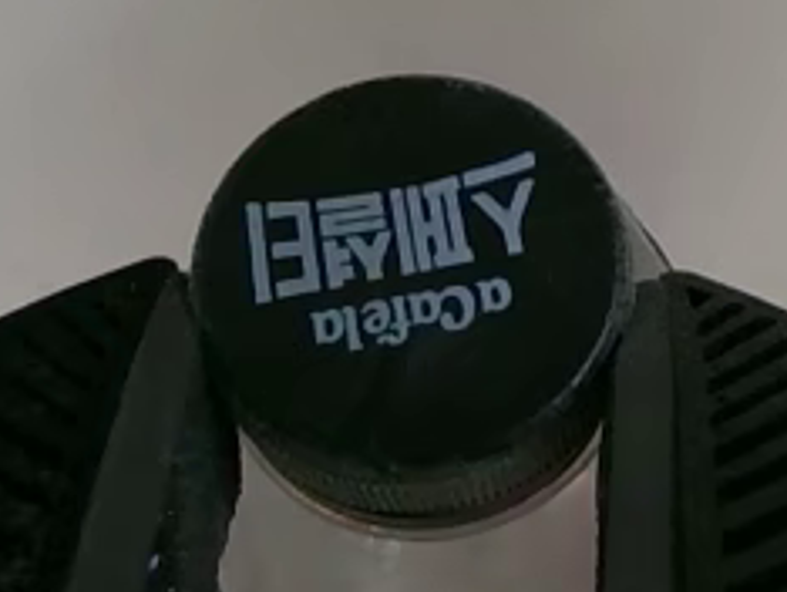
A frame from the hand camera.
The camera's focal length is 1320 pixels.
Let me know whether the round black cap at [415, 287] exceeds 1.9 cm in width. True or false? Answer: True
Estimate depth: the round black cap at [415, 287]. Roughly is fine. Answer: The camera is separated from the round black cap at [415, 287] by 12 cm.
